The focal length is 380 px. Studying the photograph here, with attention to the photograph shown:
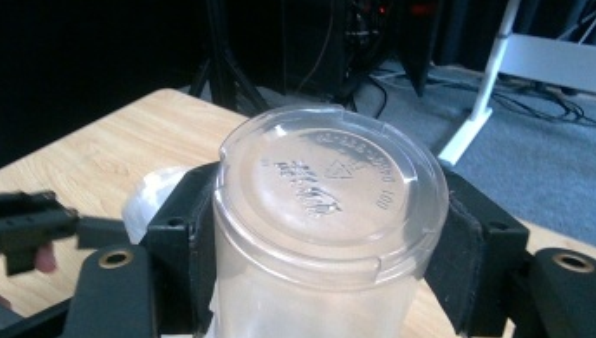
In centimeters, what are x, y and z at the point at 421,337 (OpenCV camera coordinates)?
(10.2, 13.9, 31.3)

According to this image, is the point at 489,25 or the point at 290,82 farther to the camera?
the point at 489,25

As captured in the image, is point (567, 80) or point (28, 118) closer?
point (28, 118)

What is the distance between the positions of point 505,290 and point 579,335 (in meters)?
0.02

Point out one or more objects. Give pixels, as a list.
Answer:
- single clear cup (330,184)

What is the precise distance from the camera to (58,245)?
0.39m

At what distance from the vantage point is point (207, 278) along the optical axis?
0.262ft

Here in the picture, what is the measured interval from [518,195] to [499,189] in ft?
0.20

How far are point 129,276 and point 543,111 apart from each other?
2049mm

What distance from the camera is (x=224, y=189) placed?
8.2cm

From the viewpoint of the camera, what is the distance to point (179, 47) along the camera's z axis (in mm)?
1512

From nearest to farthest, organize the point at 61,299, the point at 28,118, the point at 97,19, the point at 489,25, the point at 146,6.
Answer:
the point at 61,299 < the point at 28,118 < the point at 97,19 < the point at 146,6 < the point at 489,25

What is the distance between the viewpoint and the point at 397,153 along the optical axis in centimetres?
9.3

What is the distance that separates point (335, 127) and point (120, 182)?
0.44 m

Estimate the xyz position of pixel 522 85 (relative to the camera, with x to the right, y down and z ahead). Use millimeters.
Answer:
(1101, -408, 1901)

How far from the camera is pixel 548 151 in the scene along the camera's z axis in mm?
1531

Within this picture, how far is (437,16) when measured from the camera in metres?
1.48

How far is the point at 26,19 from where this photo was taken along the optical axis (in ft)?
3.19
